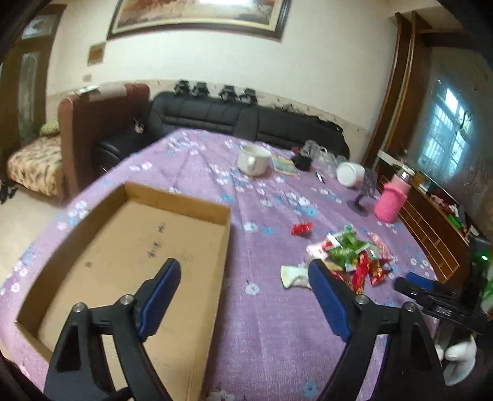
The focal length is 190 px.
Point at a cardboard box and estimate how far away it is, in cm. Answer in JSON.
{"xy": [105, 259], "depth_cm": 19.8}
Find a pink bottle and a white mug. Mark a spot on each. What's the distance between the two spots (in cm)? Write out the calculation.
Pink bottle: at (387, 208), depth ≈ 45.1 cm
White mug: at (254, 159), depth ≈ 44.6 cm
Gap in the image plane ≈ 42.1 cm
Depth gap = 45.1 − 44.6 = 0.5 cm
Distance = √(gap in the image plane² + depth gap²) = √(42.1² + 0.5²) = 42.1 cm
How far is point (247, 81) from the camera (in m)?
1.435
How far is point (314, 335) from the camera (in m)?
0.187
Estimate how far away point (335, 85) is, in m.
1.384
